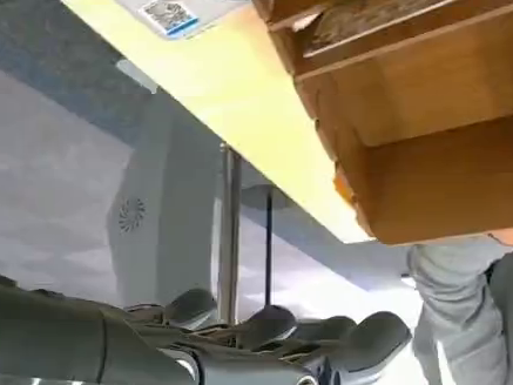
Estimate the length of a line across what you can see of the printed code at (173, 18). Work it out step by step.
Real size ≈ 2.1 cm
Endpoints: (155, 1), (184, 28)
Size in the image = √((184 - 155)² + (28 - 1)²) = 40 px
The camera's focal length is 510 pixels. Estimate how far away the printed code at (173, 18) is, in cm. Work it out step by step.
Distance from the camera = focal length × real size / size in the image = 510 × 2.1 / 40 = 26.8 cm
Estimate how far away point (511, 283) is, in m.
0.72
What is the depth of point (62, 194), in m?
2.41
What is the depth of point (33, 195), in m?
2.41
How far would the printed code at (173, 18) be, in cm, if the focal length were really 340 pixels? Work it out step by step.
Distance from the camera = focal length × real size / size in the image = 340 × 2.1 / 40 = 17.9 cm
